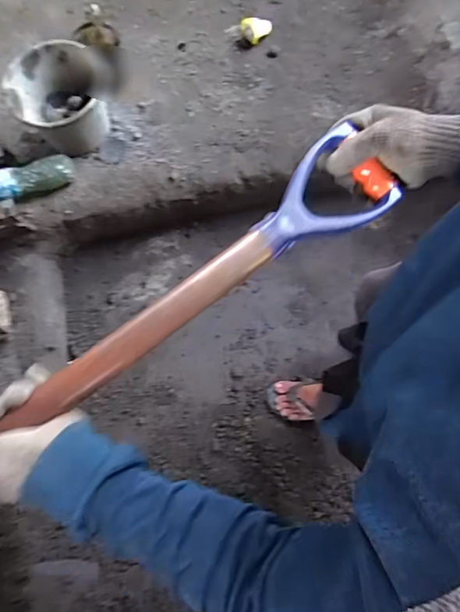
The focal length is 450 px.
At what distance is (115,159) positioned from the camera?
4.200ft

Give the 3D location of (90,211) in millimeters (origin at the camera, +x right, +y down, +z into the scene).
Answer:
(-385, -262, 1251)

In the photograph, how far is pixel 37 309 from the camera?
1.312 meters

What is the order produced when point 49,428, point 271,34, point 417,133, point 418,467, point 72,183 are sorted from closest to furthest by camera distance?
1. point 418,467
2. point 49,428
3. point 417,133
4. point 72,183
5. point 271,34

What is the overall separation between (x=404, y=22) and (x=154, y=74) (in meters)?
0.722

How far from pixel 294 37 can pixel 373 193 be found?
3.526 ft

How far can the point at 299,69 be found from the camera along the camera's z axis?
131.7cm

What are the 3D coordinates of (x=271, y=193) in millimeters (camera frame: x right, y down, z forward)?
(120, -323, 1296)

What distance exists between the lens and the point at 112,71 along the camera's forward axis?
4.304 ft

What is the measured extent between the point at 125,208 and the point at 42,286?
13.92 inches

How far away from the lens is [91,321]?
1.368 metres

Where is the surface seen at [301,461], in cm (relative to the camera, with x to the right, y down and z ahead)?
(19.0, 41.4, 120.5)

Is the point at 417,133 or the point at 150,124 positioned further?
the point at 150,124

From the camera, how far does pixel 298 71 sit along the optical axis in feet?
4.314

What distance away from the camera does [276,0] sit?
4.521 feet

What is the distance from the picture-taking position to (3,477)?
1.215 ft

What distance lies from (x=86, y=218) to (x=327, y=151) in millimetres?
910

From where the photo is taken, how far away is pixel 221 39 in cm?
137.1

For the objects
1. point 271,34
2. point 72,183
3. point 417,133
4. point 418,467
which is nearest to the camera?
point 418,467

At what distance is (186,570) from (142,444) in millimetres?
944

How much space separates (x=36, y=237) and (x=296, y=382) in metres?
0.838

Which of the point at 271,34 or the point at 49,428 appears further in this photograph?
the point at 271,34

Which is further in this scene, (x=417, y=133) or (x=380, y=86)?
(x=380, y=86)
